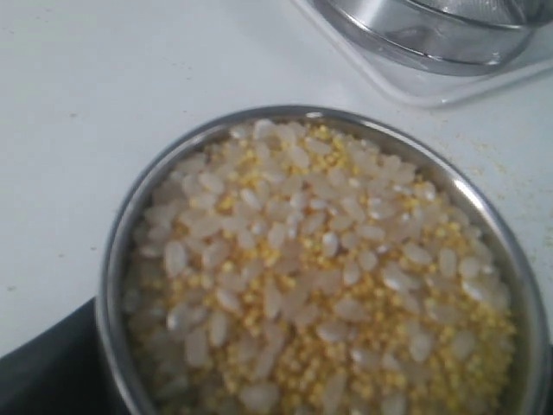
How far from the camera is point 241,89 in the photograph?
0.924 feet

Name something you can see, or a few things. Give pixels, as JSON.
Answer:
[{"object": "cup", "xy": [117, 260]}]

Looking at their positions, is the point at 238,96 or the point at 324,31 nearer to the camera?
the point at 238,96

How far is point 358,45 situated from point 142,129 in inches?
6.91

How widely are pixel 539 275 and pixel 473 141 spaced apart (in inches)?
3.88

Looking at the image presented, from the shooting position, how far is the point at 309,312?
0.078 metres

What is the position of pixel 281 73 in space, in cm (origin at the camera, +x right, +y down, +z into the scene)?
(0.4, -8.1, 29.9)

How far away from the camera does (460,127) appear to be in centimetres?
29.5

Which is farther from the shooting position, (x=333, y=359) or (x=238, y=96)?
(x=238, y=96)

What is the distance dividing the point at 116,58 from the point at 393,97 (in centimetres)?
18.6

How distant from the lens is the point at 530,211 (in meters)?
0.256

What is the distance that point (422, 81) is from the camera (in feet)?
1.030

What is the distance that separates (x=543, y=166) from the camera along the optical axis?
11.16 inches

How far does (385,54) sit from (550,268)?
179 millimetres

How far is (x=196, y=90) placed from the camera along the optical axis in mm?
274

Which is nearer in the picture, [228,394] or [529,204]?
[228,394]

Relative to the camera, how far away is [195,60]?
0.291 meters

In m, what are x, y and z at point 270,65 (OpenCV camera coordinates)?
(-0.003, -0.087, 0.302)
